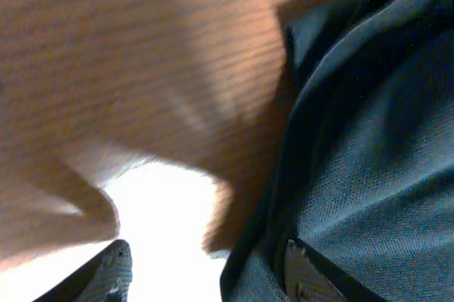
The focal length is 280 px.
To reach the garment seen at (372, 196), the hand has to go right.
